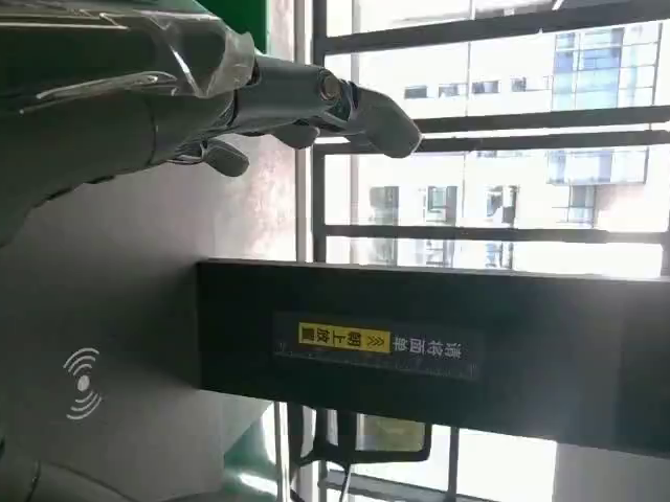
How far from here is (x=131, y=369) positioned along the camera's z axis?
0.392m

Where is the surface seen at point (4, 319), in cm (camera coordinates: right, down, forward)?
(-20.5, 4.3, 26.4)

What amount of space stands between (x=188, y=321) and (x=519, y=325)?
33.1 cm

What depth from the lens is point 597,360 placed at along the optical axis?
389 millimetres

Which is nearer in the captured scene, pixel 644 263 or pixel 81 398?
pixel 81 398

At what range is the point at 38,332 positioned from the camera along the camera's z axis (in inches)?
11.42

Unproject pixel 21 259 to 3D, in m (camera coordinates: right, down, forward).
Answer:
(-0.204, 0.006, 0.278)

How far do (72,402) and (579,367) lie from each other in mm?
411

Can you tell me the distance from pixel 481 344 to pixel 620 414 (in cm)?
12.3

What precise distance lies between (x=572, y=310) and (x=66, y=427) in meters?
0.412

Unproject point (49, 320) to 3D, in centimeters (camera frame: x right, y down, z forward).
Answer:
(-20.1, 4.9, 30.1)

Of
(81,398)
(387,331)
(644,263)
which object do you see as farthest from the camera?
(644,263)

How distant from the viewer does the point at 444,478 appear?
2.676 m

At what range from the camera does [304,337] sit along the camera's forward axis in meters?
0.461

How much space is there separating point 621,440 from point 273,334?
32.6 centimetres

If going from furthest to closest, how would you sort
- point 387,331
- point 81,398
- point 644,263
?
point 644,263 > point 387,331 > point 81,398

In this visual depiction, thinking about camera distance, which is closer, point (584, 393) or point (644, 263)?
point (584, 393)

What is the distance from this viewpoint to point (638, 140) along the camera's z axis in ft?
7.055

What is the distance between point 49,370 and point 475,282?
1.144ft

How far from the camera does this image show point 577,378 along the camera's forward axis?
15.55 inches

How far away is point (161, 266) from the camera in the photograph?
439 millimetres

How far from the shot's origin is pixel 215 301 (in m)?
0.485
